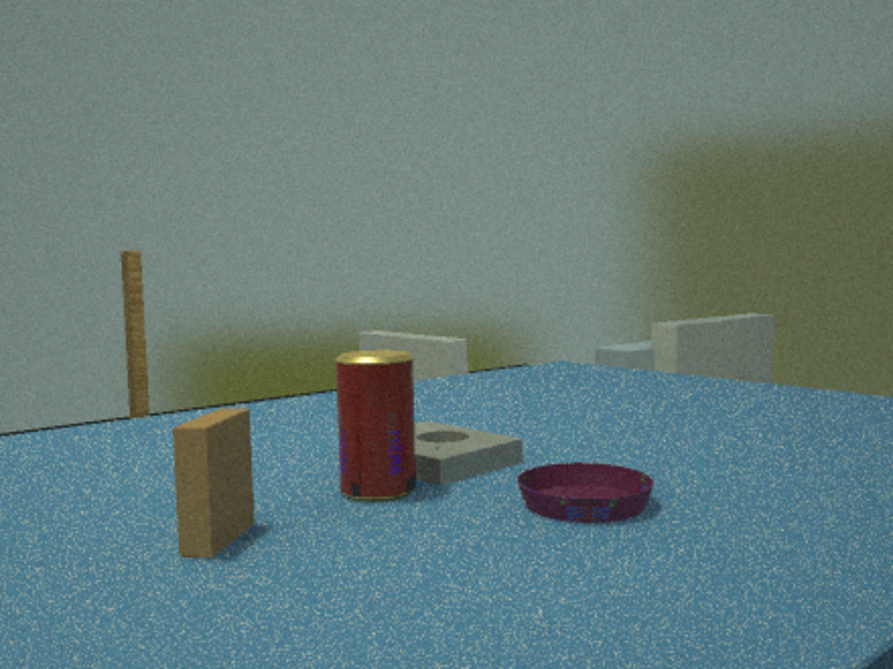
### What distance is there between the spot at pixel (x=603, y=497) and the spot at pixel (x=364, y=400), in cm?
~21 centimeters.

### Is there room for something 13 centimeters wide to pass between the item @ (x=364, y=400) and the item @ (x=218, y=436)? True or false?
False.

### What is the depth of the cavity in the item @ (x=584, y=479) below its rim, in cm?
~2 centimeters.

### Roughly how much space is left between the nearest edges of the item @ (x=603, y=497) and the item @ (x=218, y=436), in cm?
~21 centimeters.

